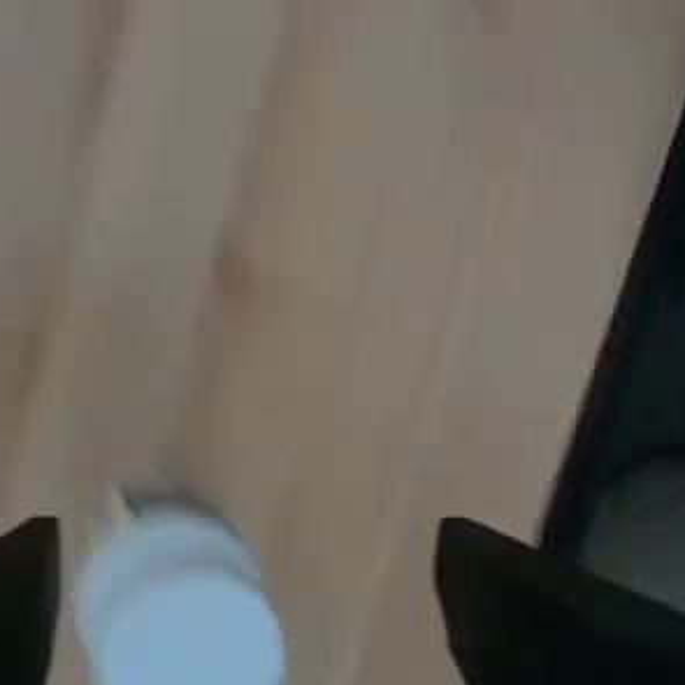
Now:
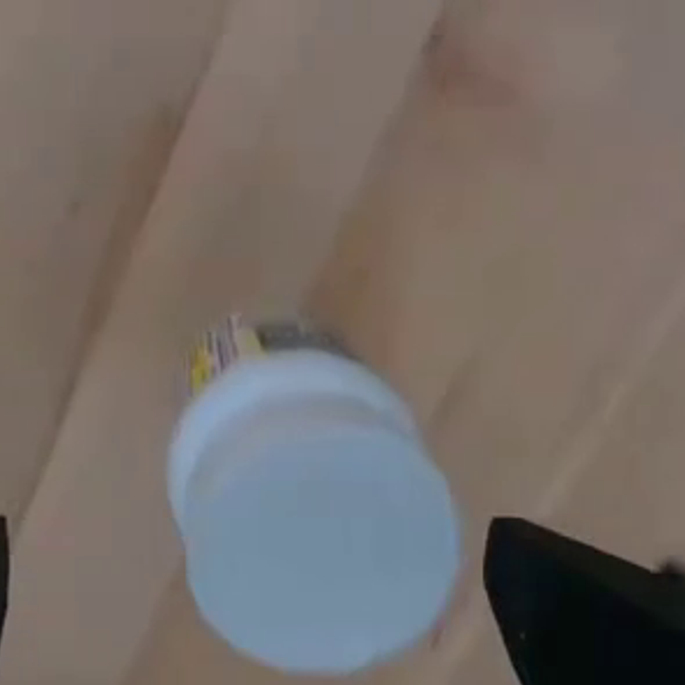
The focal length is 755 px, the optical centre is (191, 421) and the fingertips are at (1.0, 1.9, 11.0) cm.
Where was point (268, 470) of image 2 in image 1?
[149, 614]
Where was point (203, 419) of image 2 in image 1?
[100, 578]
